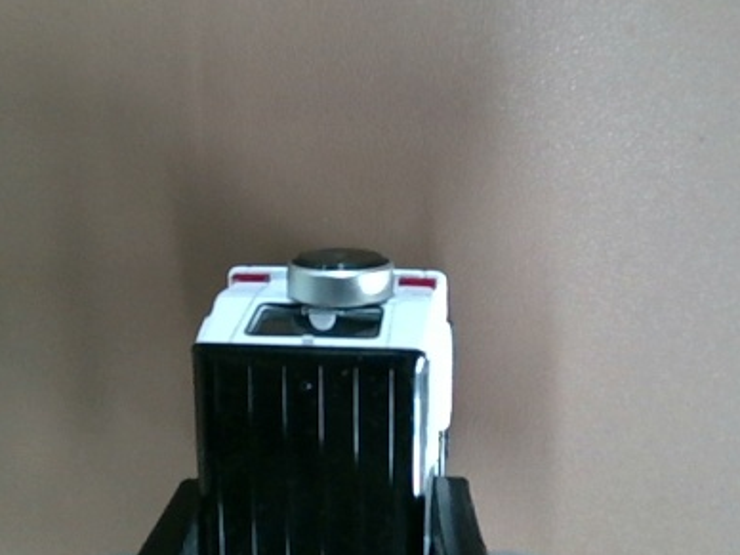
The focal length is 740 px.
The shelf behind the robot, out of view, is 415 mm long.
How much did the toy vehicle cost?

Can't tell from the photo.

Measure the straight-line distance from the silver disc seen at column 342, row 277 to pixel column 361, row 386. Give it in millimeters.

21 millimetres

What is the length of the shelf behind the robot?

The shelf behind the robot is 415 mm long.

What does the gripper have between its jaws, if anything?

It is holding a toy vehicle that is white with a black ribbed roof.

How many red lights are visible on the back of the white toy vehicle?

Two red lights.

